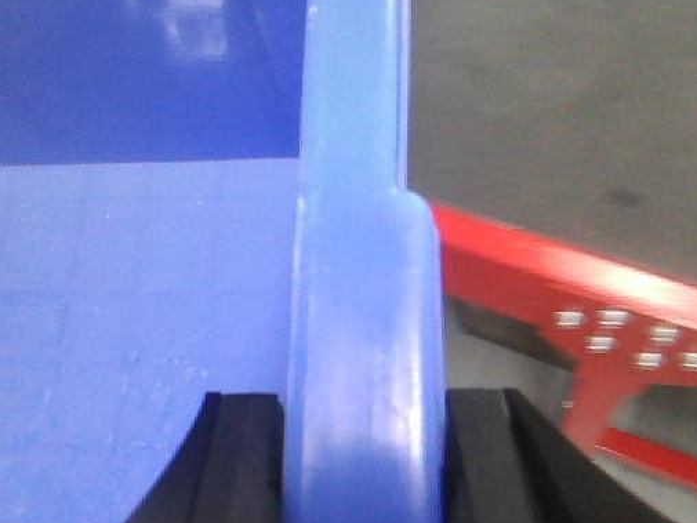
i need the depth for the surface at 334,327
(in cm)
Approx. 9.3 cm.
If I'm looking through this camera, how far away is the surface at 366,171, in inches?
Approx. 4.1 in.
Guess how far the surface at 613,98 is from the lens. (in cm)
Approx. 57.1 cm.
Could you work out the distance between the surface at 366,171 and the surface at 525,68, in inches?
Approx. 21.2 in.
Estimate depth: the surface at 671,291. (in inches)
Approx. 17.9 in.
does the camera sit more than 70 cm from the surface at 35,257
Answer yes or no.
No.
